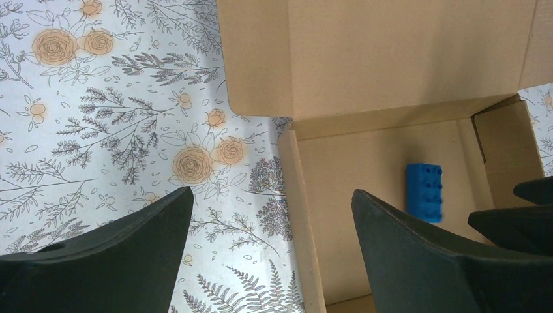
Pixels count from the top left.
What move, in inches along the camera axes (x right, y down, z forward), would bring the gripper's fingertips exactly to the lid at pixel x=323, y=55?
(1.6, -4.2, 3.5)
